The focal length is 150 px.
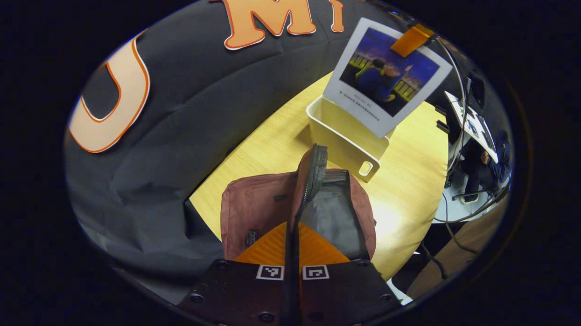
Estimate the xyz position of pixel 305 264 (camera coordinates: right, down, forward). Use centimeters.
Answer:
(1.0, 7.2, 7.3)

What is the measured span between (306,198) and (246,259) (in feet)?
0.281

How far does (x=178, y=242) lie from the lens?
31.5 cm

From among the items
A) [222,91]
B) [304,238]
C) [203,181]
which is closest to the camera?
[304,238]

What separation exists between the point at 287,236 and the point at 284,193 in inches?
10.38

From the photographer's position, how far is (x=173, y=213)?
0.359m

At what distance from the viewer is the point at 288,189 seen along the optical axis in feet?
1.247

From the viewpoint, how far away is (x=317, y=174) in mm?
148

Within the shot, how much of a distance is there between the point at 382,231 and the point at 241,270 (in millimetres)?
430

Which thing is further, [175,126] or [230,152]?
[230,152]

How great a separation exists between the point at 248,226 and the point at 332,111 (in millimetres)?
440

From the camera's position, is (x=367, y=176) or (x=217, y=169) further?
(x=217, y=169)

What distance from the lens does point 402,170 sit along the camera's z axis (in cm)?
41.3

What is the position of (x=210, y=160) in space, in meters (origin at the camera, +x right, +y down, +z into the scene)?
(-0.297, -0.012, 0.497)

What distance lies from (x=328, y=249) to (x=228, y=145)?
1.783 ft

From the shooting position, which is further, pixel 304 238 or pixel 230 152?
pixel 230 152

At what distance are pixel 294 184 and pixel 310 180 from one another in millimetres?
243

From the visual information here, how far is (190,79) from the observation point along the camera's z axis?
0.795ft

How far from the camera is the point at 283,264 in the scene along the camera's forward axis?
0.073m

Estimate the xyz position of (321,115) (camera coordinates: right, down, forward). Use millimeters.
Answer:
(102, -177, 456)

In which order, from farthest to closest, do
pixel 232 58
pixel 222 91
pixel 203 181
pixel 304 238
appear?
pixel 203 181
pixel 222 91
pixel 232 58
pixel 304 238

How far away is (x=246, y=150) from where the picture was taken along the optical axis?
1.892ft

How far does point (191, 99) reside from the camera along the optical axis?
28.7 centimetres
